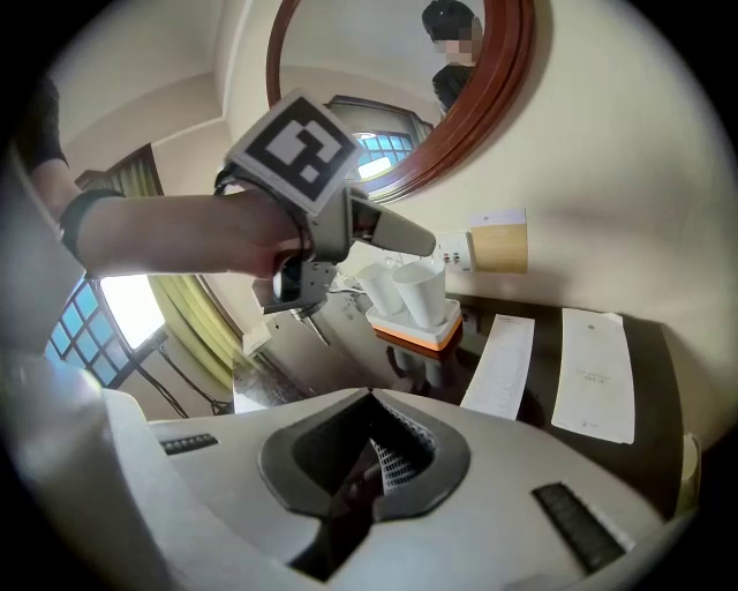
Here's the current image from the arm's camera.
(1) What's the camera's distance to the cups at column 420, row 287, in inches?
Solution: 9 in
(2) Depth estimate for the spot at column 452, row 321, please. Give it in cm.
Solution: 28 cm
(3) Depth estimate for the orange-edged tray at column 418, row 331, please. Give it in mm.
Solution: 286 mm
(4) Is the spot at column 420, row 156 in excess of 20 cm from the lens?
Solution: yes
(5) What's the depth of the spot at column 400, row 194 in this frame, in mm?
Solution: 333 mm
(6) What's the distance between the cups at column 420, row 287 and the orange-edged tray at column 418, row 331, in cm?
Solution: 9 cm
